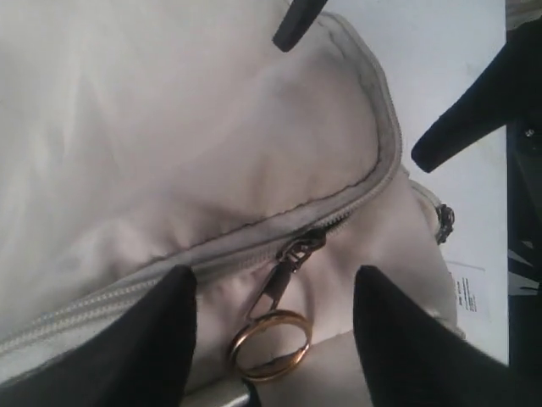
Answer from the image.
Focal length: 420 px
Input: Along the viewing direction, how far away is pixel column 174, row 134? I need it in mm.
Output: 267 millimeters
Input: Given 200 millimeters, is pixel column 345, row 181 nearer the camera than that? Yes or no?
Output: yes
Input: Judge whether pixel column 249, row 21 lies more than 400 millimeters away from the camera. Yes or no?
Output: no
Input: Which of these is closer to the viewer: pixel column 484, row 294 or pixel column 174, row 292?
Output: pixel column 174, row 292
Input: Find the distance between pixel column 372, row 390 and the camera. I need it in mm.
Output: 103 millimeters
